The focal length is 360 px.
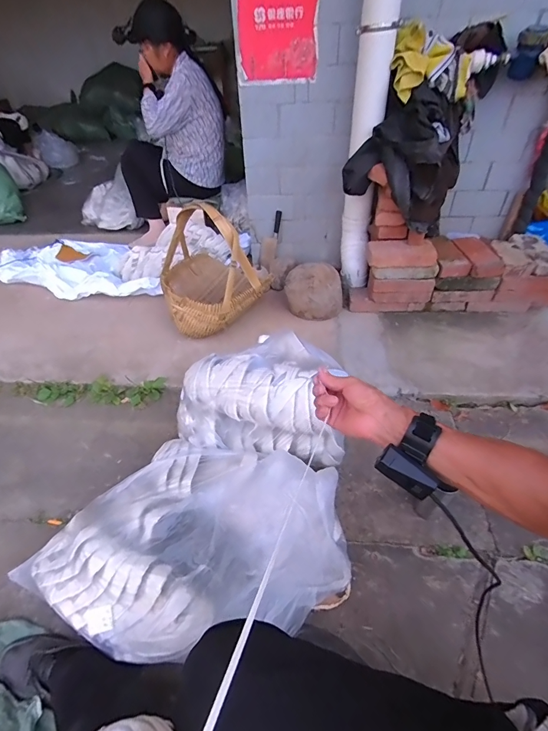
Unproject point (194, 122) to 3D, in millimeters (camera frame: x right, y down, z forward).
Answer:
(-365, -1119, 1648)

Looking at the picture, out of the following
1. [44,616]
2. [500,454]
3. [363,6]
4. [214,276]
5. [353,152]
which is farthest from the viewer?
[214,276]

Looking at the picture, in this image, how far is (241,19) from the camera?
3.911 feet

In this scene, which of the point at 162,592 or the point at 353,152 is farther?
the point at 353,152

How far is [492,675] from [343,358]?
3.061ft

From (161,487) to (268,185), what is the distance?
1.304 metres

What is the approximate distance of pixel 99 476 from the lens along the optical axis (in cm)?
102.8

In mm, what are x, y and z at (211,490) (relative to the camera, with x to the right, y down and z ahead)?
(-135, 268, 767)

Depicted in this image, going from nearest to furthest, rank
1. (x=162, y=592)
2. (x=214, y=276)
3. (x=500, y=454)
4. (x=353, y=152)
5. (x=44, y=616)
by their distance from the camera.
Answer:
(x=500, y=454), (x=162, y=592), (x=44, y=616), (x=353, y=152), (x=214, y=276)

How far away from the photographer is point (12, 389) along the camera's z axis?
4.127ft

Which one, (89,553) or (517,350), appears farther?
(517,350)

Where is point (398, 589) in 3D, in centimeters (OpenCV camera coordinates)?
(28.2, 50.5, 80.9)

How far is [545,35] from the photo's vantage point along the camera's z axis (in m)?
1.077

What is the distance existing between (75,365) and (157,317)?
0.373 m

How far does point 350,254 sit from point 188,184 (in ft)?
2.954

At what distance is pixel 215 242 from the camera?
1734mm

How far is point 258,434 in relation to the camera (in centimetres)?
92.2

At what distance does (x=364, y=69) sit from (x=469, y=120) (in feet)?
1.347

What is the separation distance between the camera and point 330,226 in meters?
1.628

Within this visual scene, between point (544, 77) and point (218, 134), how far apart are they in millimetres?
1293

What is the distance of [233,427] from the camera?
935 mm

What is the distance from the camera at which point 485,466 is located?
16.12 inches

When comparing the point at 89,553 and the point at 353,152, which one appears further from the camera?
the point at 353,152
